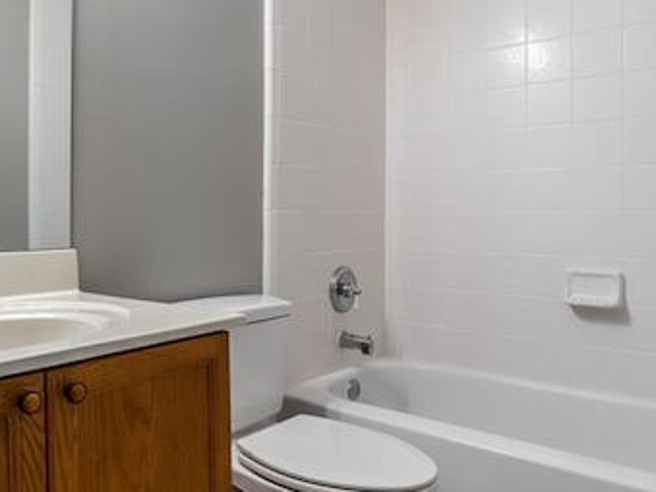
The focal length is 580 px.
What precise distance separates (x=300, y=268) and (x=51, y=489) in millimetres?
1278

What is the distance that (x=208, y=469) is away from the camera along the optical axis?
3.23ft

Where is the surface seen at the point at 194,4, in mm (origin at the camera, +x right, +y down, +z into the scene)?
(-387, -695, 1610)

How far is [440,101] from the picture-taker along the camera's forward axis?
2.33 meters

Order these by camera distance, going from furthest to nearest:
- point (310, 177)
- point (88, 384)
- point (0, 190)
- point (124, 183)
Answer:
point (310, 177) → point (124, 183) → point (0, 190) → point (88, 384)

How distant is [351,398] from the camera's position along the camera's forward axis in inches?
84.4

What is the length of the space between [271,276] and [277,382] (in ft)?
1.22

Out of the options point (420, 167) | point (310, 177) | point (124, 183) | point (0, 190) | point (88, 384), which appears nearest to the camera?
point (88, 384)

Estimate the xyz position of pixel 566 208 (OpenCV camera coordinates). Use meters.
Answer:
(0.80, -0.14, 2.12)

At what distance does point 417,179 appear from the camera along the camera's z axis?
2.40 m

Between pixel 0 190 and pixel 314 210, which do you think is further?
pixel 314 210

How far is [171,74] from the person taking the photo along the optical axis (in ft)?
5.10

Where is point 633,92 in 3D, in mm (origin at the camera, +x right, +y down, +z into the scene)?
(967, -500, 1990)

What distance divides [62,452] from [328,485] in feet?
2.02

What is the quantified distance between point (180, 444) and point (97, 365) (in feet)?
0.71

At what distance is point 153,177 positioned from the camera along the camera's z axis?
1.52 metres

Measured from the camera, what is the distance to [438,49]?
7.62 ft

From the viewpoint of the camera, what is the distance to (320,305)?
206cm

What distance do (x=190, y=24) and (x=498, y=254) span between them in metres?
1.37

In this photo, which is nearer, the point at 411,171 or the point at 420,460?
the point at 420,460

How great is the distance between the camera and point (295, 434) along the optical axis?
146cm

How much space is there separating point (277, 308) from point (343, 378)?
60 centimetres

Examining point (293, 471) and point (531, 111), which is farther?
point (531, 111)
